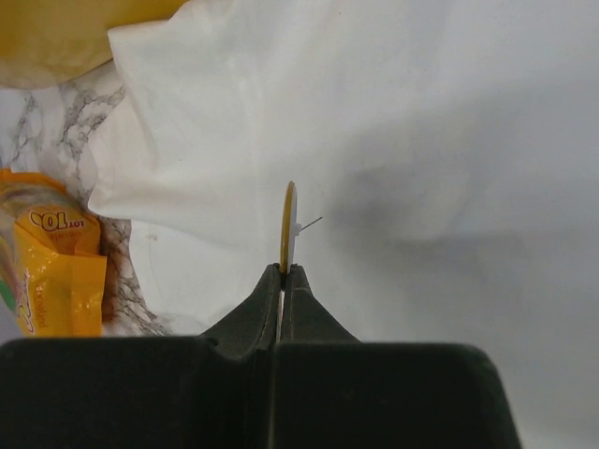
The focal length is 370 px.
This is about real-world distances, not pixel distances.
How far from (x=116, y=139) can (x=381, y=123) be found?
22.6cm

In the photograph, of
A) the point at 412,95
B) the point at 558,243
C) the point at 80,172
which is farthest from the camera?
the point at 80,172

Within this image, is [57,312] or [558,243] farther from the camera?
[57,312]

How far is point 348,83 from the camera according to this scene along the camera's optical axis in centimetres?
16.5

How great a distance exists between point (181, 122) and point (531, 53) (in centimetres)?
18.5

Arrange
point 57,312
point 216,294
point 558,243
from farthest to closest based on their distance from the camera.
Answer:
1. point 57,312
2. point 216,294
3. point 558,243

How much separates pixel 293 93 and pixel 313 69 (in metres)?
0.016

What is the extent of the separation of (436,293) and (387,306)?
0.026 meters

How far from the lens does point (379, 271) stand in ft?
0.568

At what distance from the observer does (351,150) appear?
6.69 inches

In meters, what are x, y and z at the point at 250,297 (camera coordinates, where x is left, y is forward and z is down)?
(0.015, 0.107, 0.020)

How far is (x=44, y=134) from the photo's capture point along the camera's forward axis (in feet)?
1.273

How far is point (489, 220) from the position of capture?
0.458ft

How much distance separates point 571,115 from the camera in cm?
11.9

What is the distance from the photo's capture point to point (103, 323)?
0.389 meters

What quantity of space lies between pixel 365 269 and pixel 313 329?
0.323 feet

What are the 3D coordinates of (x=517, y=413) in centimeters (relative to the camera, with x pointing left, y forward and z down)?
(-8.7, 14.7, 7.5)

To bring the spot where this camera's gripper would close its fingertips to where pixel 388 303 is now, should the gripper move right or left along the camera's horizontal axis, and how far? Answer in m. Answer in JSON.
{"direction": "right", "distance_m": 0.047}

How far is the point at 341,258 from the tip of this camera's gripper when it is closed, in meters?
0.045

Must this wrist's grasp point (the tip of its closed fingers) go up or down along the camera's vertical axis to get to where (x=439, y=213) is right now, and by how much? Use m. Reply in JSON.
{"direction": "up", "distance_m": 0.025}

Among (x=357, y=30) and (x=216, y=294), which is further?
(x=216, y=294)

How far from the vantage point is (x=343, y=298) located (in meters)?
0.189

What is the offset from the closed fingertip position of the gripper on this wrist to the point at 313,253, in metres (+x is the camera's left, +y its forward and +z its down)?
(-0.012, 0.046, -0.005)

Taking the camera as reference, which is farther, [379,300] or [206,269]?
[206,269]

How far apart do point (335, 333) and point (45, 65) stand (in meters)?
0.283

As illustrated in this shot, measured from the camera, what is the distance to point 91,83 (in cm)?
30.6

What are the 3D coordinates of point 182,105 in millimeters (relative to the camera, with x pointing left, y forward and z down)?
(71, 218, -74)
